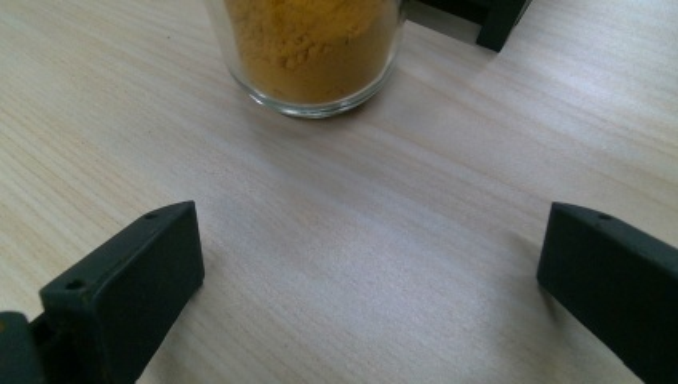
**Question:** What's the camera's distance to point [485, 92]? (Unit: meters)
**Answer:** 0.177 meters

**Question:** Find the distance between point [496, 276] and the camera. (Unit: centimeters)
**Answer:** 13.3 centimeters

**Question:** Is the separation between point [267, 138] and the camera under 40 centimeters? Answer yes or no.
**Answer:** yes

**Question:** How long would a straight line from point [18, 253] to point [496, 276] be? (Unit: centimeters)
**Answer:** 18.5 centimeters

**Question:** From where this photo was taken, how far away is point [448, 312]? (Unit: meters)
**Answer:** 0.127 meters

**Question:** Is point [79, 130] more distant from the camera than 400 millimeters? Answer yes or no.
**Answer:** no

